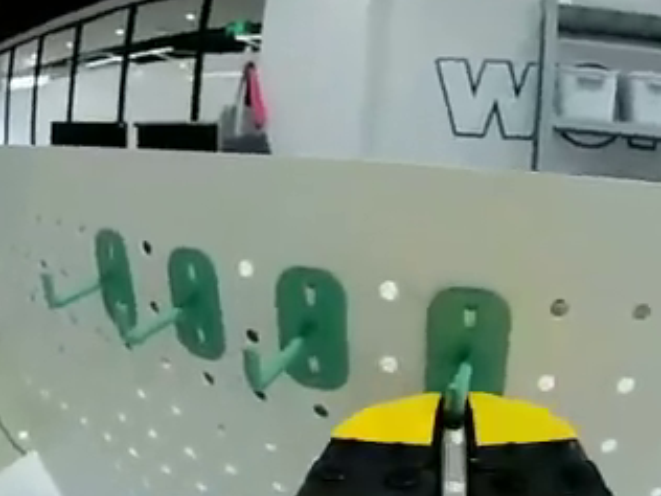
Give me the depth of the spot at (166,82). (in centimetres) Number only.
=> 376.9
From the camera's point of view, how much farther is the spot at (245,392) than the spot at (630,438)? (in centimetres) Number only.
=> 5.5
Estimate how far from the lens the spot at (431,388) is. (in centimetres) Number only.
=> 13.6
